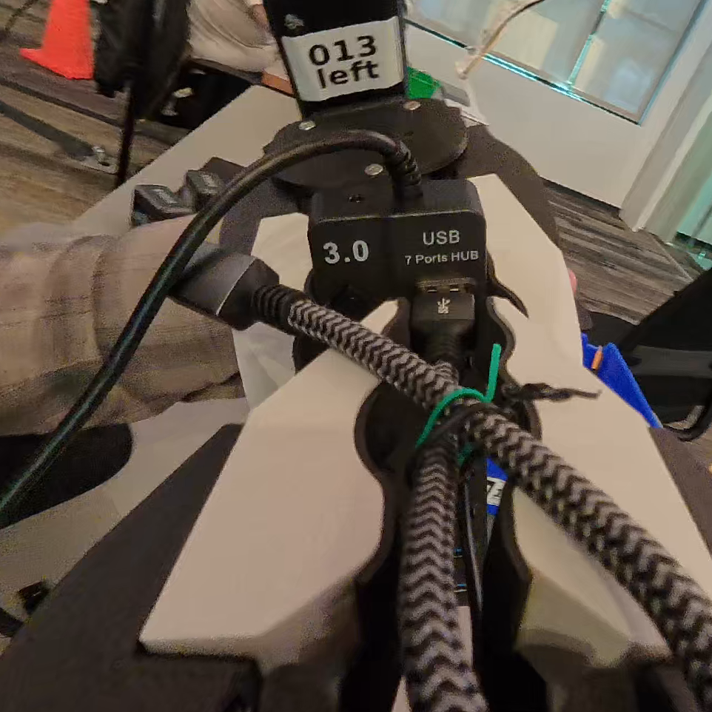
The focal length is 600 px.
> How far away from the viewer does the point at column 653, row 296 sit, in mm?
Its depth is about 3560 millimeters.
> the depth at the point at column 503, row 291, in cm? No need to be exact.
The camera is 16 centimeters from the point at column 503, row 291.
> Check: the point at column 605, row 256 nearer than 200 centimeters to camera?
No.
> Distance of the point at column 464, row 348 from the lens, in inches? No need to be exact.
It's 5 inches away.
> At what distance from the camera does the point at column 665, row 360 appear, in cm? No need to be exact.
Approximately 130 centimeters.
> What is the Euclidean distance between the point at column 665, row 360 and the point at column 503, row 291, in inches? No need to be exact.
Just about 52 inches.
